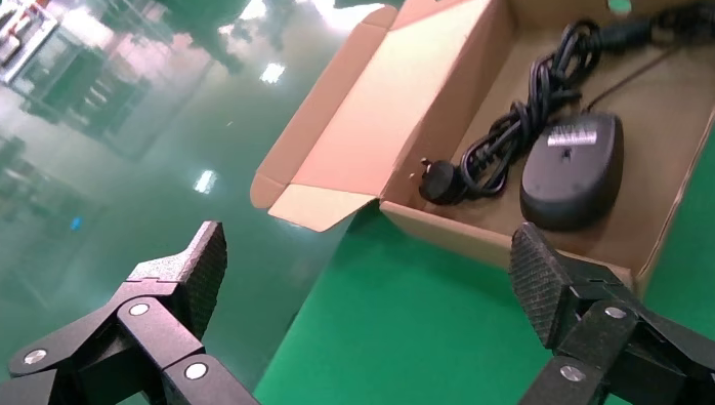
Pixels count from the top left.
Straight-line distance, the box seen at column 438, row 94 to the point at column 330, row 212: 13.7 cm.
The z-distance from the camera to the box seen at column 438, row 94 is 38.5 cm.
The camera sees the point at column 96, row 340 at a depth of 9.8 cm.
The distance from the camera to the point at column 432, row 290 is 34.1 cm.
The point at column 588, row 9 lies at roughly 37.3 cm from the camera.
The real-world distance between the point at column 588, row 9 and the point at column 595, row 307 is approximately 34.8 cm.
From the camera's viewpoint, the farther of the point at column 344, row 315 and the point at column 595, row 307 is the point at column 344, row 315.
